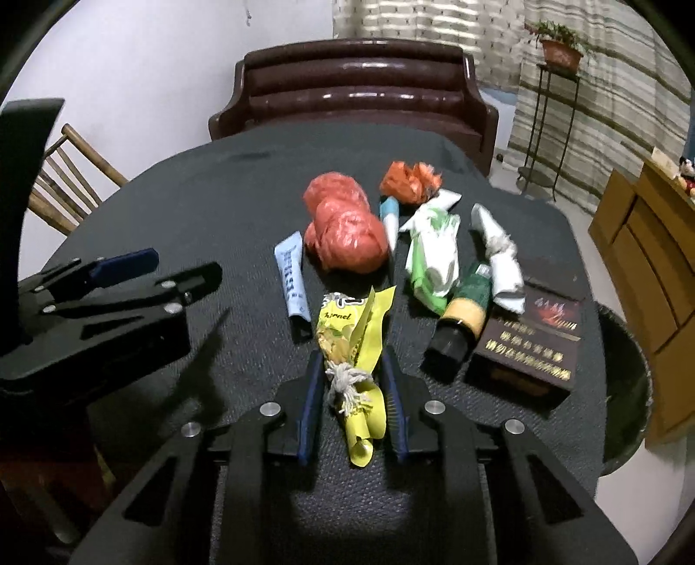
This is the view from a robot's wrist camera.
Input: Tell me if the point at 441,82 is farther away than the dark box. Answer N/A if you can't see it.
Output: Yes.
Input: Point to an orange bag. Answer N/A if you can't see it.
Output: 408,177
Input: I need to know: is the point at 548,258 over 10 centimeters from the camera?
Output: Yes.
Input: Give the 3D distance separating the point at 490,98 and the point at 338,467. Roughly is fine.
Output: 241 centimeters.
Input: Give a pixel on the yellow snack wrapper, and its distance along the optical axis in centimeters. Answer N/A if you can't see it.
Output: 356,330, 12 centimeters
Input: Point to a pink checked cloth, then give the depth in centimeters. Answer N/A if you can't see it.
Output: N/A
